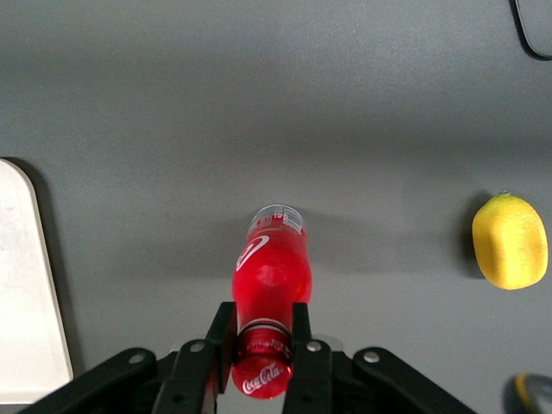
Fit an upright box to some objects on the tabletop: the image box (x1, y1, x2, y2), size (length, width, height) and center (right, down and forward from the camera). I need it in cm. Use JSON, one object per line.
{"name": "yellow lemon", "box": [472, 191, 548, 290], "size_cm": [7.8, 4.5, 4.6], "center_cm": [19.8, 2.6, 28.6]}

